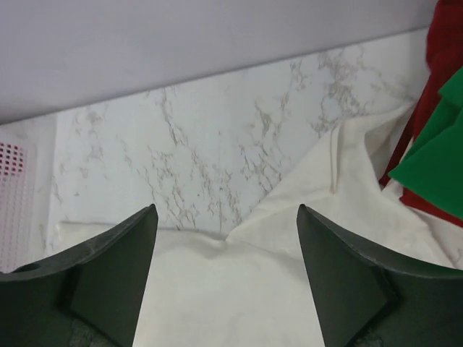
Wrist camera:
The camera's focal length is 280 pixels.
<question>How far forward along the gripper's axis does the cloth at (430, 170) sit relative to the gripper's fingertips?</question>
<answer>around 5.6 centimeters</answer>
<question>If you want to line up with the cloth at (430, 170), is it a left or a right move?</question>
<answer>right</answer>
